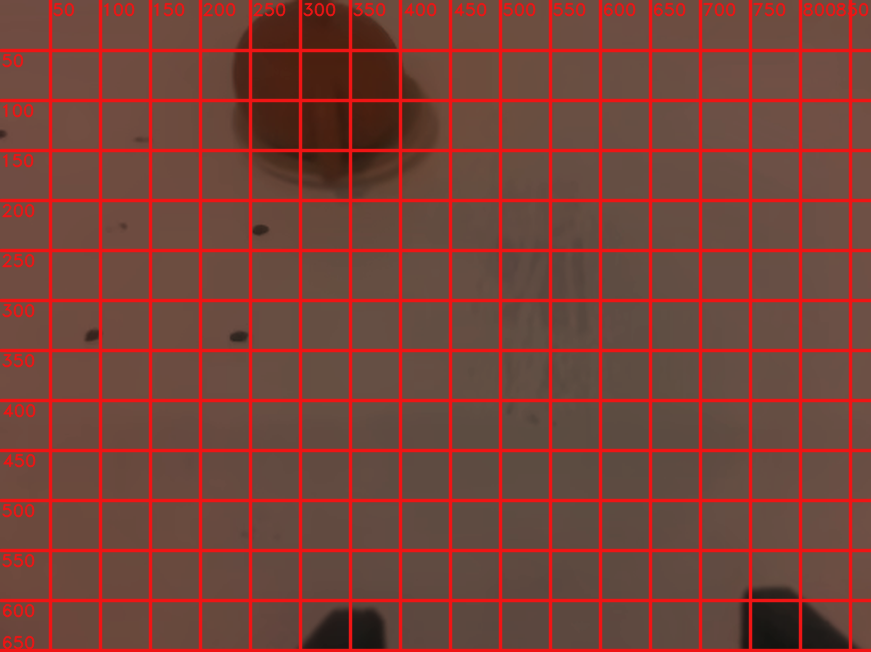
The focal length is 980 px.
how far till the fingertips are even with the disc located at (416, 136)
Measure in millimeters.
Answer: 445mm
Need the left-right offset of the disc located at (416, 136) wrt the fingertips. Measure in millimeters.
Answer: Left: 45mm
